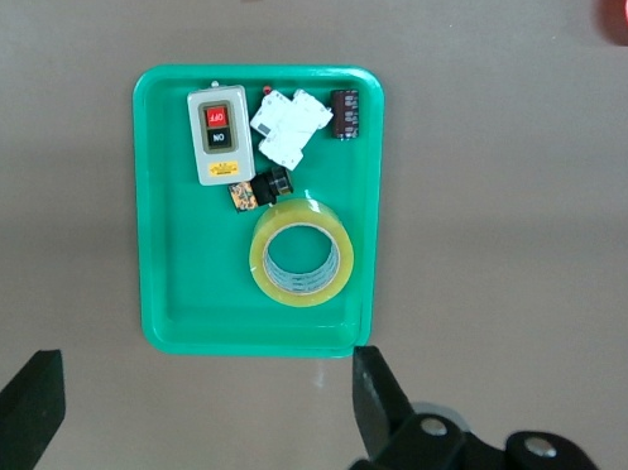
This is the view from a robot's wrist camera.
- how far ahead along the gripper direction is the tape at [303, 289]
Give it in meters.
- roughly 0.365 meters
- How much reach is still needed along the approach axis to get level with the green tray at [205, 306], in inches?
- roughly 16.4 inches
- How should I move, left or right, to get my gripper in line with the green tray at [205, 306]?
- left
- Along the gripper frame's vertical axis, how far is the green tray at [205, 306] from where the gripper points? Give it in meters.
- down by 0.136 meters
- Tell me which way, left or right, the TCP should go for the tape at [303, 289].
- right
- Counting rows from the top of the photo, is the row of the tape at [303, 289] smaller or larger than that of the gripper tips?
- smaller
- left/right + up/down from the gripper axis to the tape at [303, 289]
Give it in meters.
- right by 0.078 meters and down by 0.099 meters
